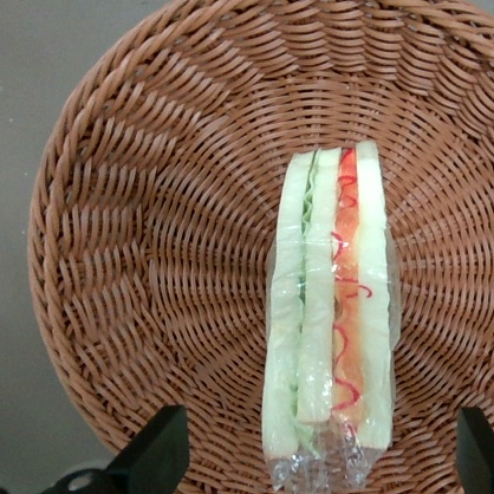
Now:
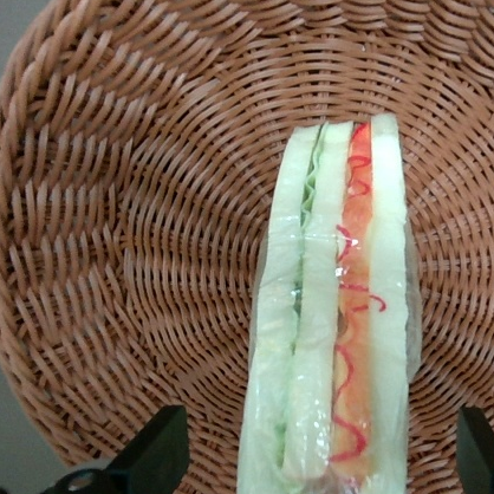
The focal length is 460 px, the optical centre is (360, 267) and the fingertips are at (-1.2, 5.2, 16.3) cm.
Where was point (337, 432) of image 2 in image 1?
[337, 388]
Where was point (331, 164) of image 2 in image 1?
[324, 183]
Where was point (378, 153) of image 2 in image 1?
[362, 173]
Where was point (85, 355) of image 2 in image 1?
[119, 351]
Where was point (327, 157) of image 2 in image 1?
[321, 178]
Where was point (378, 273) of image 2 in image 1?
[365, 268]
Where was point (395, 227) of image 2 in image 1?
[377, 232]
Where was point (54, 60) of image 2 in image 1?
[100, 108]
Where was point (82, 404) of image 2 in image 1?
[118, 393]
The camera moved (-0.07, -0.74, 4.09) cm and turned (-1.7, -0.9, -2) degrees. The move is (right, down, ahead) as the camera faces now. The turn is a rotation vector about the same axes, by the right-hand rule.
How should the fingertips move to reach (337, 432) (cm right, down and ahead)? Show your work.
Same point in image 1: (337, 388)
Lens distortion: small
Corrected for the turn = (337, 388) rotated by (1.7, 0.9, 2) degrees = (340, 373)
Parallax in y = 373 - 432 = -59 px
Pixels from centre = 373 - 267 = 106 px
Depth = (focal length * move down - pixels from centre * move ahead) / parallax = (460 * (-0.74) - 106 * 4.09) / (-59) = (-340.4 - 433.54) / (-59) = -773.94 / (-59) = 13.1 cm
Right of the camera = (x - centre x) * depth / focal length = (337 - 360) * 13.1 / 460 = -0.7 cm
Down from the camera = (y - centre y) * depth / focal length = (432 - 267) * 13.1 / 460 = 4.7 cm
Offset = (right, down, depth) - fingertips = (-0.7, 4.7, 13.1) - (-1.2, 5.2, 16.3) = (0.5, -0.5, -3.2) cm
Would closing now pinch that exact spot? maybe
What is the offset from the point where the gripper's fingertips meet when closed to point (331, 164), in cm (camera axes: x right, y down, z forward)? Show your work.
Same point in image 1: (324, 183)
Lens distortion: small
Corrected for the turn = (324, 183) rotated by (1.7, 0.9, 2) degrees = (334, 168)
Parallax in y = 168 - 164 = 4 px, too small to triangulate
Depth by eye ≈ 17.6 cm
Right of the camera = (x - centre x) * depth / focal length = (331 - 360) * 17.6 / 460 = -1.1 cm
Down from the camera = (y - centre y) * depth / focal length = (164 - 267) * 17.6 / 460 = -3.9 cm
Offset = (right, down, depth) - fingertips = (-1.1, -3.9, 17.6) - (-1.2, 5.2, 16.3) = (0.1, -9.1, 1.3) cm
Would closing now pinch that exact spot? no
